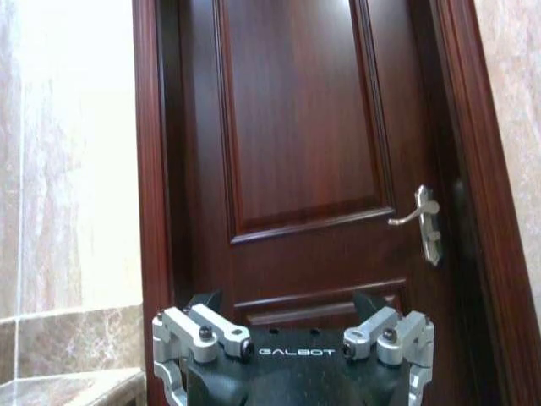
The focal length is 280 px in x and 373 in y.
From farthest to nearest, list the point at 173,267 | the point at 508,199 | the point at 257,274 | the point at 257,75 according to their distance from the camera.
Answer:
the point at 257,75
the point at 257,274
the point at 173,267
the point at 508,199

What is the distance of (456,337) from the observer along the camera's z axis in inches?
25.54

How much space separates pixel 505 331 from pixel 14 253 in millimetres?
1198

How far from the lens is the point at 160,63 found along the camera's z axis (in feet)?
2.510

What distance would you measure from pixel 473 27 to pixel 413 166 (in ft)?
0.837

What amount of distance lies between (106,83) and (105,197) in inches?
10.18

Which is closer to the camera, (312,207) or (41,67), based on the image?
(312,207)

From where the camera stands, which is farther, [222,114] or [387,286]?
[222,114]

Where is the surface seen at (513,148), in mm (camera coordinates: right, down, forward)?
(502, -86, 581)

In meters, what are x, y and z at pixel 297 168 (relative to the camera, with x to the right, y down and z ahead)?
(0.062, -0.072, 0.769)

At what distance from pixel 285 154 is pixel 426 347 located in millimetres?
655

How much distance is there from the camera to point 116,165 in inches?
29.91

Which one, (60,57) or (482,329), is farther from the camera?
(60,57)

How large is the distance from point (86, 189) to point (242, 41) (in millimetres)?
554

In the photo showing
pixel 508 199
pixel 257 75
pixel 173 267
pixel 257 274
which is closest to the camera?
pixel 508 199

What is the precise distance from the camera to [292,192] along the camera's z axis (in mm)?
763

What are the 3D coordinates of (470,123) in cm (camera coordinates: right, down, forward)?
(41.6, -12.8, 58.8)

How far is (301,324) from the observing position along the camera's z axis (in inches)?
28.48

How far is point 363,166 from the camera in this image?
0.735 m

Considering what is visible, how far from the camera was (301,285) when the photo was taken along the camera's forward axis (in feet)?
2.399

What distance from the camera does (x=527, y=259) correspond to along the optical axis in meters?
0.554

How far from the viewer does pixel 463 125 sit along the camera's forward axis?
0.593 m

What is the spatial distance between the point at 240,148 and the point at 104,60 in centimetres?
45.4
